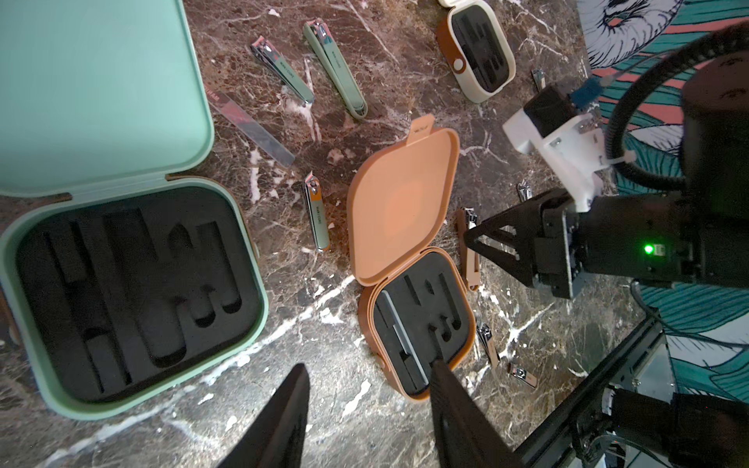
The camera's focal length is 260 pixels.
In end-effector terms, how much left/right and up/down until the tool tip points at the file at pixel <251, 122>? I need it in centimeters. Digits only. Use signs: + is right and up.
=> (-9, 6)
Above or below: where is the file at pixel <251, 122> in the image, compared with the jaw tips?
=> above
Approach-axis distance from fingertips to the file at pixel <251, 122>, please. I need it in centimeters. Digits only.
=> 15
